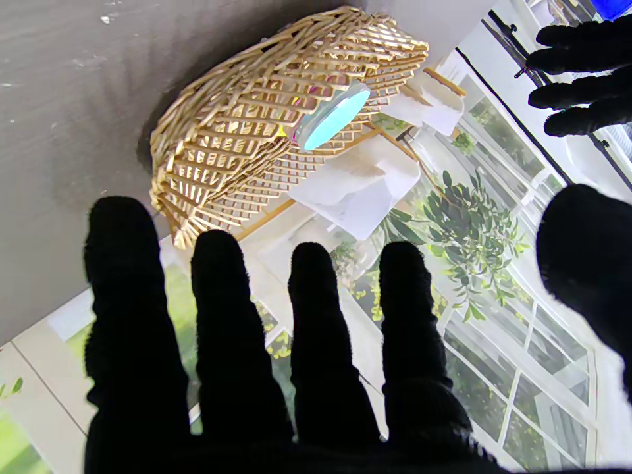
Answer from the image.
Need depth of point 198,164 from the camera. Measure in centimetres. Estimated at 24.6 cm.
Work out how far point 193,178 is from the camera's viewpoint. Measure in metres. Depth: 0.251 m.
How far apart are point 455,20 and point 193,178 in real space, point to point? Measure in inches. Somewhere around 29.2 in.
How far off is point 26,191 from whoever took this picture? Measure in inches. Maybe 9.0 in.
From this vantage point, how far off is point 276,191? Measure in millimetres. Estimated at 452 mm.
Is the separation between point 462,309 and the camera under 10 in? no
